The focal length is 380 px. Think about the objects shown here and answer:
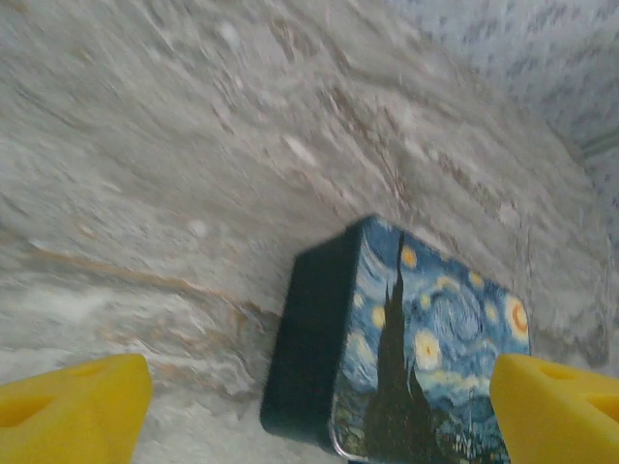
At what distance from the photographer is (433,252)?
0.25m

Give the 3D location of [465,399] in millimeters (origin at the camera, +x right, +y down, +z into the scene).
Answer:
(90, 99, 223)

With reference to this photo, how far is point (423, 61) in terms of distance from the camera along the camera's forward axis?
48.4 centimetres

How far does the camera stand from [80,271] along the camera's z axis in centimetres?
19.6

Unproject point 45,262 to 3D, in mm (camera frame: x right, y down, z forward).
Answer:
(-135, 15, 188)

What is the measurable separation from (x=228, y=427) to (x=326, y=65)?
0.32m

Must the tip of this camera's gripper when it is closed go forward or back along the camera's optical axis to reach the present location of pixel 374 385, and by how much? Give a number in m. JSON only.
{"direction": "forward", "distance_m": 0.095}

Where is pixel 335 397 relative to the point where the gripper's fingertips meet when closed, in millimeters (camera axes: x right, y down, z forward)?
(8, 41, 81)

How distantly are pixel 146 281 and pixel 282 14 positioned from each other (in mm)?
279

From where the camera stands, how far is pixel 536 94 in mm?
661

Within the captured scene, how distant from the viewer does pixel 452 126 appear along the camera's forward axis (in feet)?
1.56

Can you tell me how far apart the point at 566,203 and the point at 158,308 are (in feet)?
2.14

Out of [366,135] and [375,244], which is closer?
[375,244]

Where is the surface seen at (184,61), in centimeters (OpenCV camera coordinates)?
(-9.4, -12.4, 27.3)

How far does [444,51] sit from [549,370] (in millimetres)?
548

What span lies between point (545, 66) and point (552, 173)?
17.3cm

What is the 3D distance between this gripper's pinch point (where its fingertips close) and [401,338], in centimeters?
12.7

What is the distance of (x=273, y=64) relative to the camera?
325mm

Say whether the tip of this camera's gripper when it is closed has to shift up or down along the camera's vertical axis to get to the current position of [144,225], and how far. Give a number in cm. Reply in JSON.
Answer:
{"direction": "up", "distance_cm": 3.9}

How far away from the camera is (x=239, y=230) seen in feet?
0.84

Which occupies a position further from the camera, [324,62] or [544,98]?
[544,98]

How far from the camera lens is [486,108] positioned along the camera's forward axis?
1.810 ft

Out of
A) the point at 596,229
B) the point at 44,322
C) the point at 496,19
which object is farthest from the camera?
the point at 596,229

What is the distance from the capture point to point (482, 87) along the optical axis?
0.57m

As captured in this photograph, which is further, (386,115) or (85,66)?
(386,115)

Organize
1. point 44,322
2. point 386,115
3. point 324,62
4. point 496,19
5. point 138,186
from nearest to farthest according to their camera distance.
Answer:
point 44,322 < point 138,186 < point 324,62 < point 386,115 < point 496,19

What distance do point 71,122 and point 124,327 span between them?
121 millimetres
